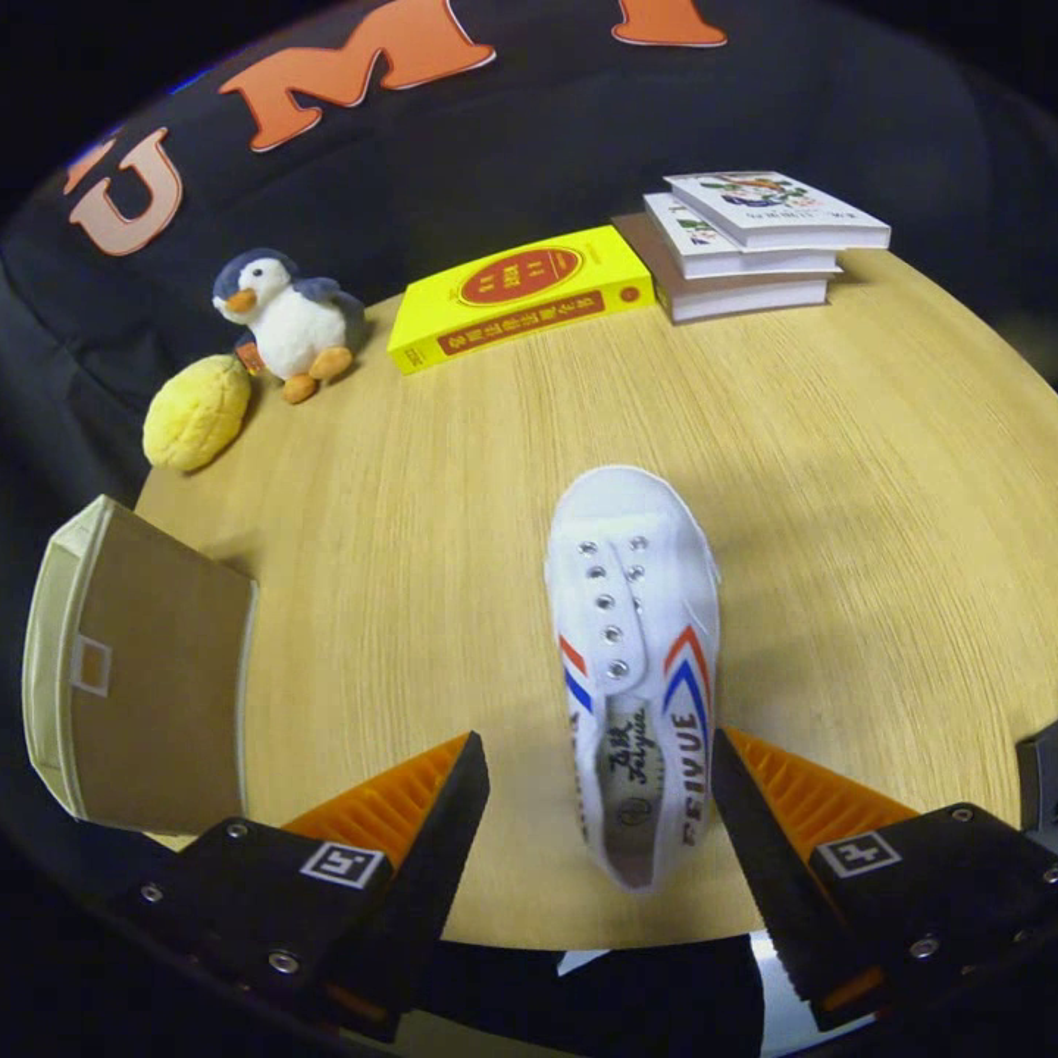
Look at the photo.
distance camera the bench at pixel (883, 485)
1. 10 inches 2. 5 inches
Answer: 1.
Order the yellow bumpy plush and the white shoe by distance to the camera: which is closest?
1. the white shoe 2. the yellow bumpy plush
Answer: 1.
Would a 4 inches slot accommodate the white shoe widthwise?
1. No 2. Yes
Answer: 2.
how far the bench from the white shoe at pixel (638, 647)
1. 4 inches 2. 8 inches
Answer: 2.
